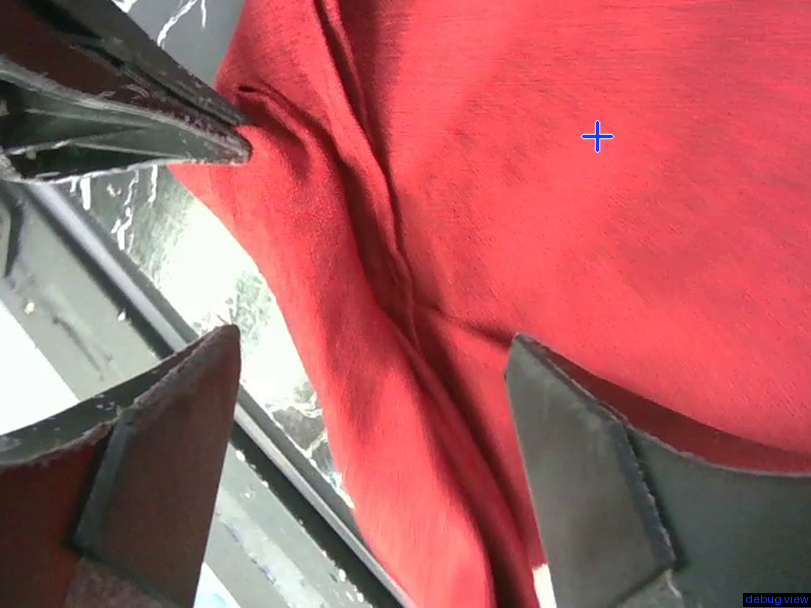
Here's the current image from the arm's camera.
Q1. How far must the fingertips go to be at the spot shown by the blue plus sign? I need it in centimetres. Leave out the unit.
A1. 9.0

